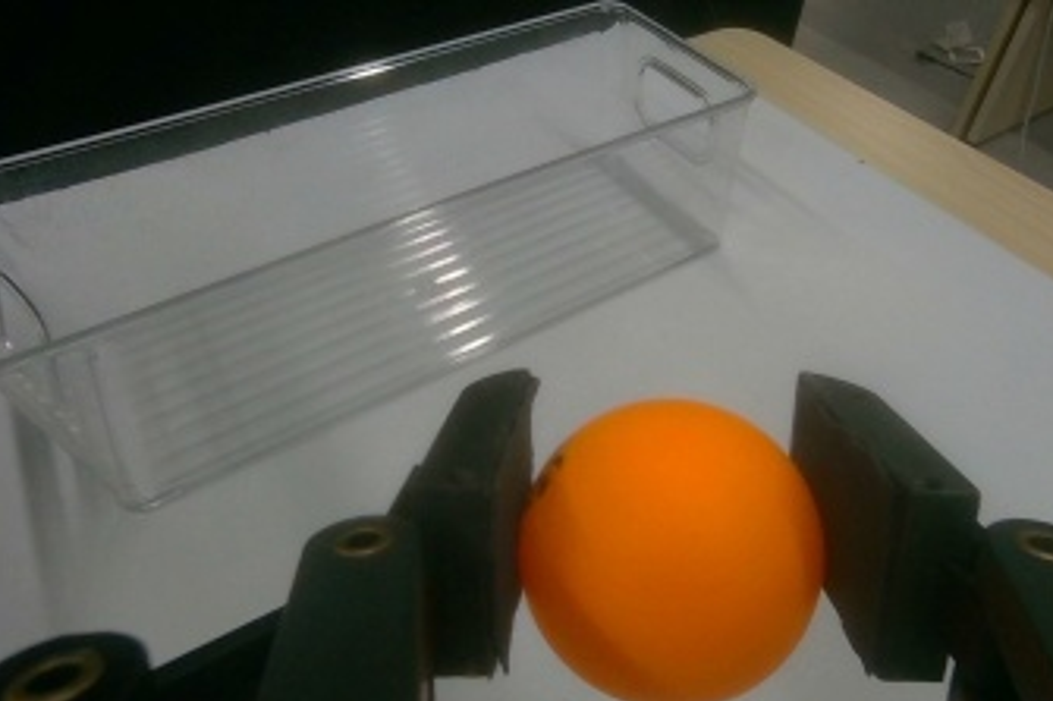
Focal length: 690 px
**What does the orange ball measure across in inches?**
1.4

